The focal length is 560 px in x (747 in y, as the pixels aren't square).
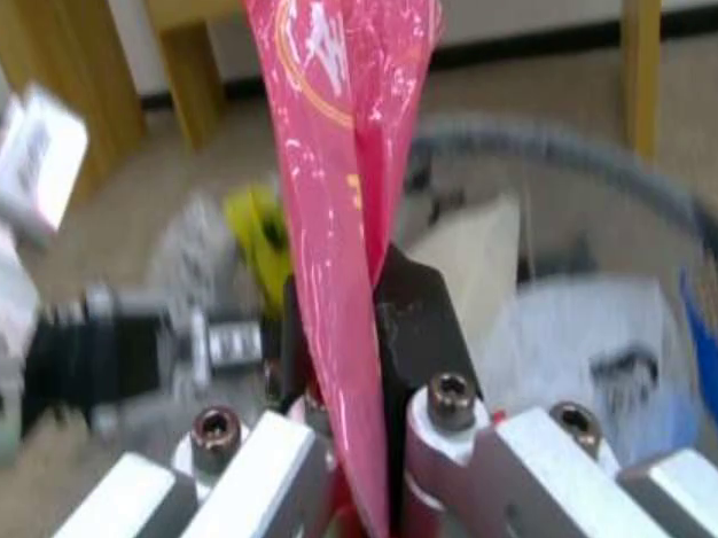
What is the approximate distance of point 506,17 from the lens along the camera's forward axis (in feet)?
3.92

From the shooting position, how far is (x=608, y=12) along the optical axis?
1142 millimetres

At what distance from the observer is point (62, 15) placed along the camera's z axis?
1.22 meters

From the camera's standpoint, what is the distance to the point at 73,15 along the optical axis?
1.26 metres

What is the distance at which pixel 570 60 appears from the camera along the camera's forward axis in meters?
1.17

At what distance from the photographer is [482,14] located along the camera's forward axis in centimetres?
120.4

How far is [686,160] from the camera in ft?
2.87
